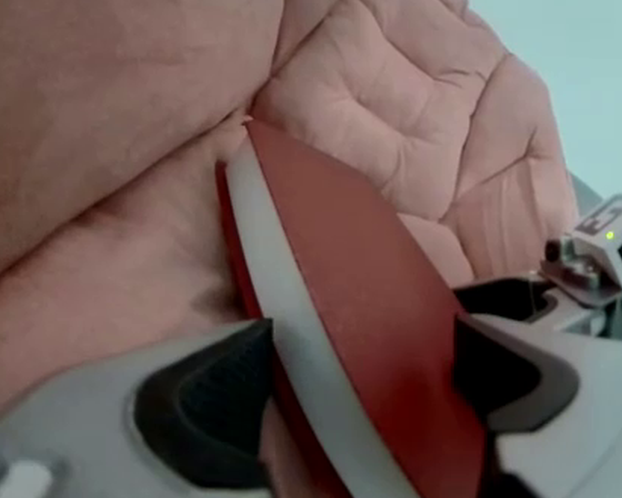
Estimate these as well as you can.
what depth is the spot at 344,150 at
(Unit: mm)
304 mm.
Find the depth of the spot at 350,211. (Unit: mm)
121 mm.
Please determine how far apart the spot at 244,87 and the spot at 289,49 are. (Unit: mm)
127 mm.
